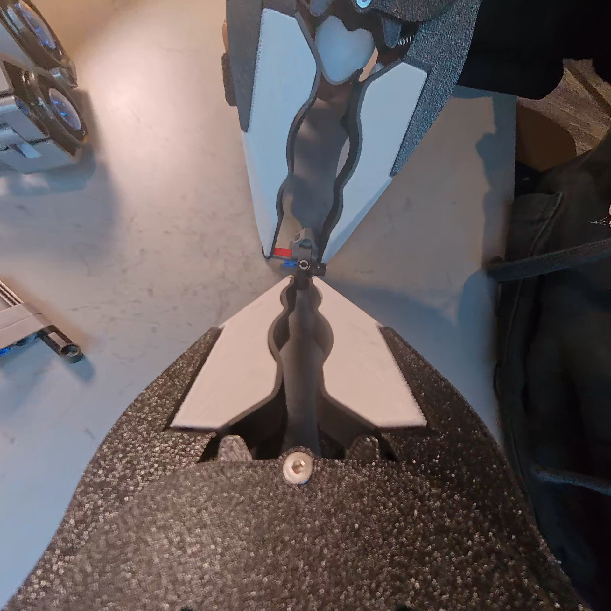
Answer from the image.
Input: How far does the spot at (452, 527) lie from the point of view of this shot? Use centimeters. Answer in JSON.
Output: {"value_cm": 4.4}
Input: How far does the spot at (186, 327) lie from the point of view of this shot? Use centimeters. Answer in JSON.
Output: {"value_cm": 14.3}
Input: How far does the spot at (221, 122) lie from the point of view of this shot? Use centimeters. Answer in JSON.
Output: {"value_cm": 17.1}
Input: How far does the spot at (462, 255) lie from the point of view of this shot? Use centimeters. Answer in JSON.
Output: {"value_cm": 20.3}
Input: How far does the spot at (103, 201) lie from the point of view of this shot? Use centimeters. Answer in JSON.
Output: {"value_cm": 14.4}
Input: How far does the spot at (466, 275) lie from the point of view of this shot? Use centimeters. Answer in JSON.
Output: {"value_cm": 20.0}
